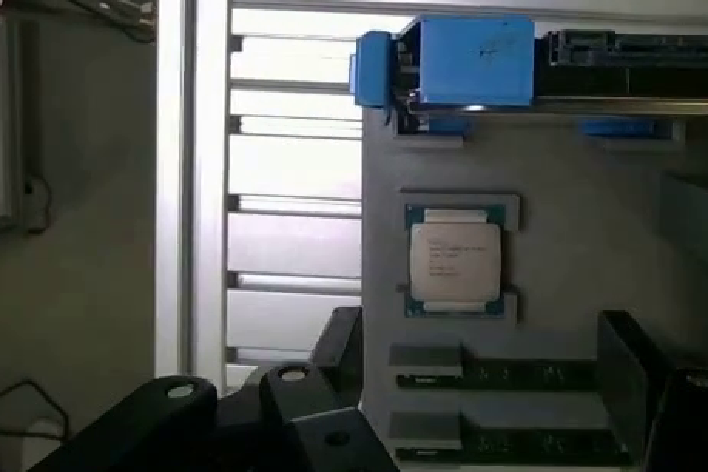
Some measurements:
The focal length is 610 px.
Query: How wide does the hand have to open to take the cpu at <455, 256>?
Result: Approx. 4.3 centimetres.
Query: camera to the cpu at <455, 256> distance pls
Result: Approx. 28.2 centimetres.
